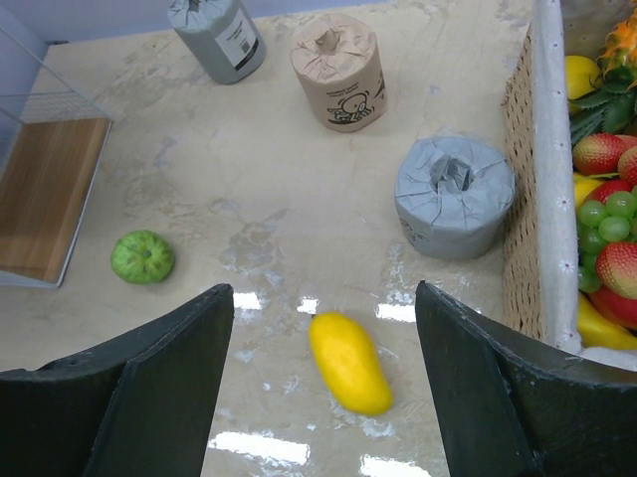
> If the grey-wrapped roll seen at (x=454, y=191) tows the yellow fruit seen at (x=343, y=350) behind it, which way is the pair heading in the image, left or right?
right
> Which of the yellow fruit seen at (x=343, y=350) or the grey-wrapped roll would come nearer the other if slid leftward in the camera's view?
the grey-wrapped roll
> Would turning the camera to the left make the woven basket seen at (x=540, y=242) drift toward the edge of the frame?
yes
